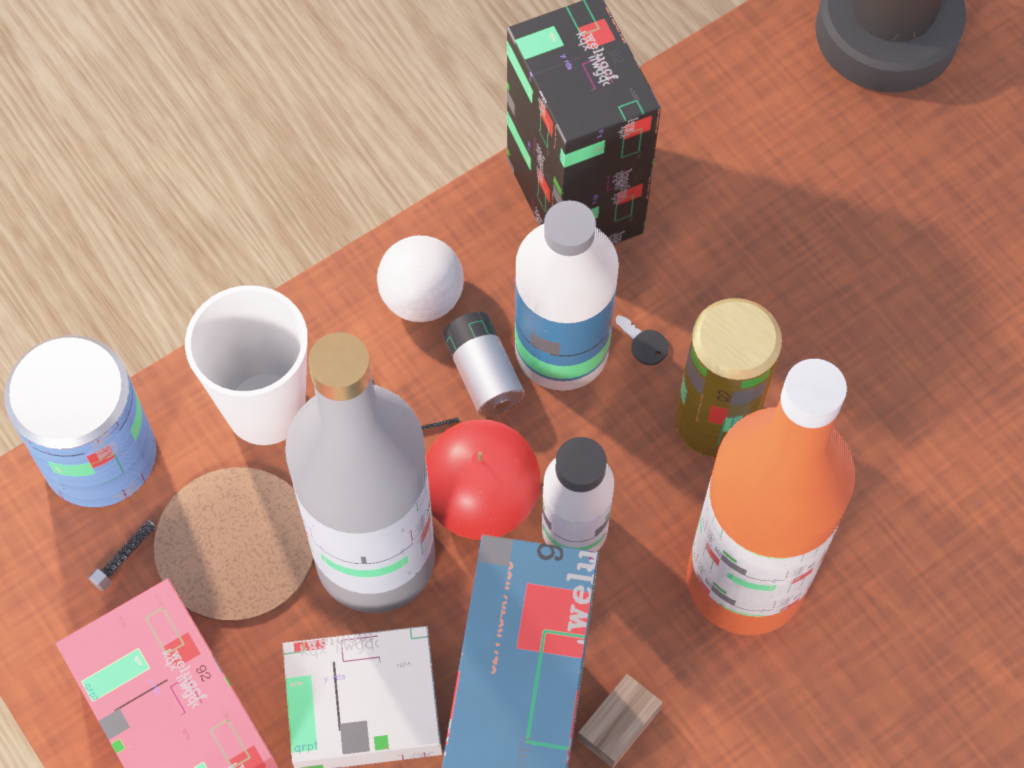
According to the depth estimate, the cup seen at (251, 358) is 1.28m from the camera.
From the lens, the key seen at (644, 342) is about 1.31m away.
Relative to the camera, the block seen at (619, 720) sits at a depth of 1.19m.
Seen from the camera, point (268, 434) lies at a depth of 1.26m.
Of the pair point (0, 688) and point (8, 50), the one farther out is point (8, 50).
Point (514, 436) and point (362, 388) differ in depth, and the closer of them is point (362, 388).
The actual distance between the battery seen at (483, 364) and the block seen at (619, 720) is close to 0.24m.
